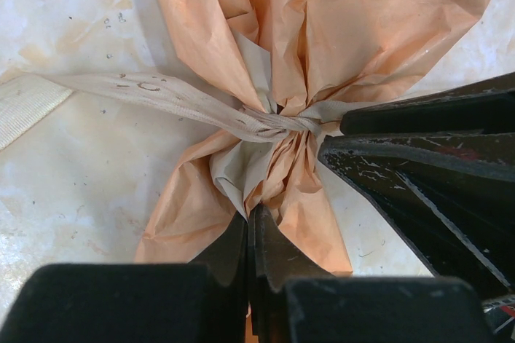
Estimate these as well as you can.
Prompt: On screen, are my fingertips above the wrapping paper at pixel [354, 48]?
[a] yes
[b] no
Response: [b] no

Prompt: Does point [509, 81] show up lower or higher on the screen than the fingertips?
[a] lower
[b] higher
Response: [b] higher

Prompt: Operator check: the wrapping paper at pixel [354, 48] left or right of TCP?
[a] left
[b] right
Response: [b] right

